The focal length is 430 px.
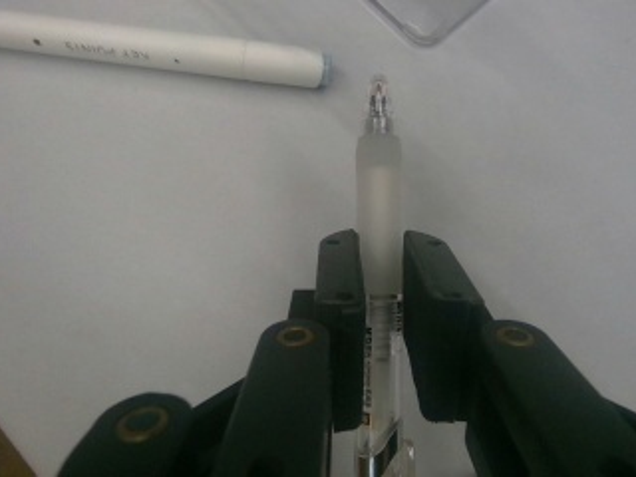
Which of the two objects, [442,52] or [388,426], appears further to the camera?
[442,52]

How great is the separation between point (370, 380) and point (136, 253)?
0.094 m

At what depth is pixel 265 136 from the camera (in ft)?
0.495

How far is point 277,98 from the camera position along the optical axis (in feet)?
0.504

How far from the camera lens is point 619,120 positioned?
0.150 meters

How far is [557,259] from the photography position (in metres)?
0.140

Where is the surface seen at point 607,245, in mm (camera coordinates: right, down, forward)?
(98, 2, 141)

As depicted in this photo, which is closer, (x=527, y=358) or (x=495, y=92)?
(x=527, y=358)

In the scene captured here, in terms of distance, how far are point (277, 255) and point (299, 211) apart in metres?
0.016

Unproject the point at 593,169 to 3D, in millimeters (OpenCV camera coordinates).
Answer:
(96, -24, 147)

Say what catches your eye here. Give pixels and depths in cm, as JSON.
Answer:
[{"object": "pen", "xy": [378, 189], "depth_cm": 8.7}]

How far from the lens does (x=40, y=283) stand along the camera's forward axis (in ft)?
0.464

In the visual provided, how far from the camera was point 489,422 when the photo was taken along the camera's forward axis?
0.062m

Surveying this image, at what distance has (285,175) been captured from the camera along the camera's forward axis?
0.485ft

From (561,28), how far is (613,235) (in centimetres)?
8.0

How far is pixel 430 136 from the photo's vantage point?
150 millimetres

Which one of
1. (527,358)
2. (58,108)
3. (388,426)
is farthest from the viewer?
(58,108)

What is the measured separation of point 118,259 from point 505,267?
0.417 feet
